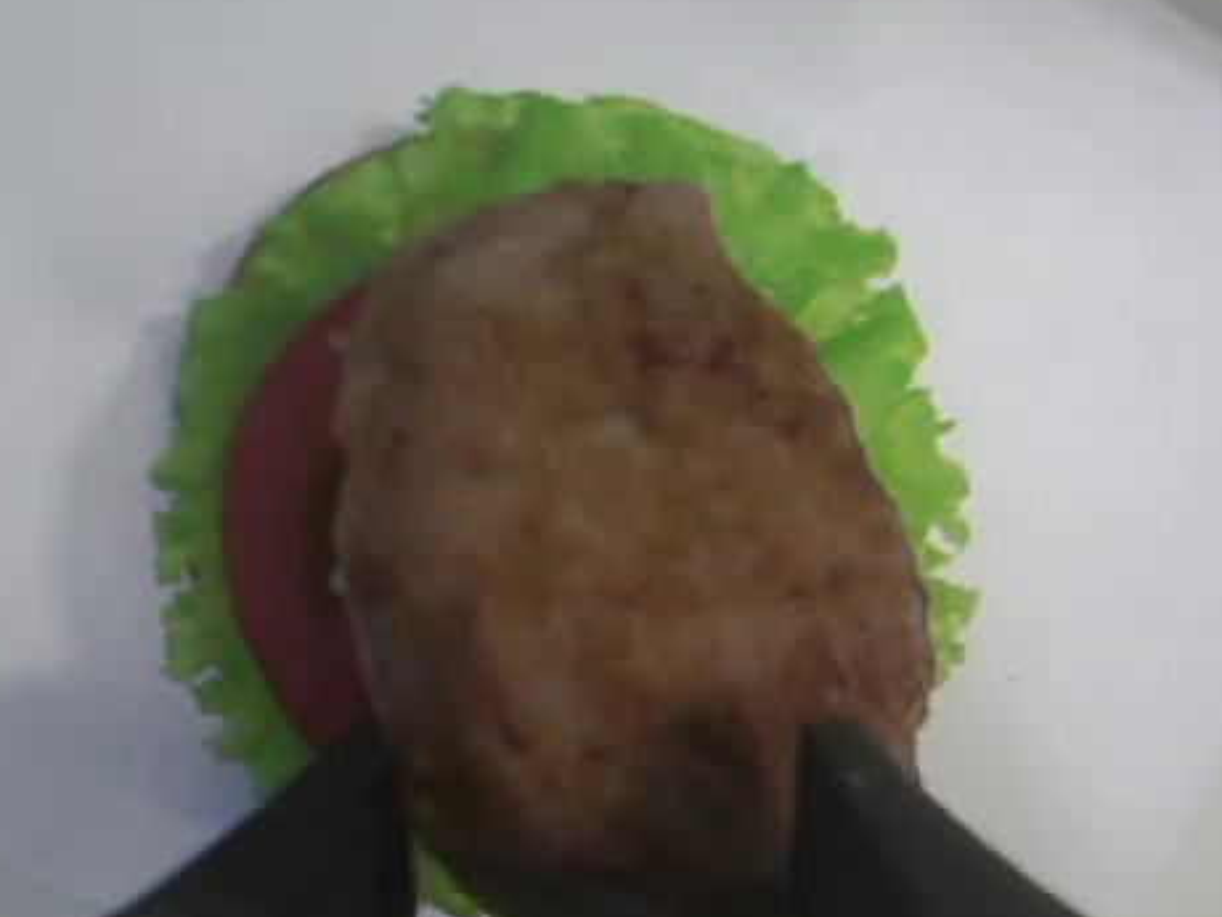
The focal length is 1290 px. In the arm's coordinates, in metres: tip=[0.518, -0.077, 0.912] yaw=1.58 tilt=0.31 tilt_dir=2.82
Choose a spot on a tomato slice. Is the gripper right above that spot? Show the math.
Tomato slice: at (284, 534)
Spot straight below the gripper: (607, 821)
Offset right in the image ~ -0.036 m
Offset up in the image ~ 0.024 m
Image right, in the arm's axes = (cos(yaw), sin(yaw)) = (cos(1.58), sin(1.58)) = (-0.009, 1.000)
Image up, in the arm's axes = (-sin(yaw), cos(yaw)) = (-1.000, -0.009)
Move = offset right * image right + offset up * image up = -0.036 * (-0.009, 1.000) + 0.024 * (-1.000, -0.009) = (-0.024, -0.036) m
New position = tip + move = (0.518, -0.077) + (-0.024, -0.036) = (0.494, -0.113) m
Length of the move = sqrt((-0.024)**2 + (-0.036)**2) = 0.043 m
Lined up (within 0.02 m)? 0.043 >= 0.02, so no
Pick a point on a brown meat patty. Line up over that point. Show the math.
Brown meat patty: at (618, 584)
Spot straight below the gripper: (607, 821)
Offset right in the image ~ 0.000 m
Offset up in the image ~ 0.023 m
Image right, in the arm's axes = (cos(yaw), sin(yaw)) = (cos(1.58), sin(1.58)) = (-0.009, 1.000)
Image up, in the arm's axes = (-sin(yaw), cos(yaw)) = (-1.000, -0.009)
Move = offset right * image right + offset up * image up = 0.000 * (-0.009, 1.000) + 0.023 * (-1.000, -0.009) = (-0.023, 0.000) m
New position = tip + move = (0.518, -0.077) + (-0.023, 0.000) = (0.495, -0.077) m
Length of the move = sqrt((-0.023)**2 + 0.000**2) = 0.023 m
Lined up already (within 0.02 m)? 0.023 >= 0.02, so no
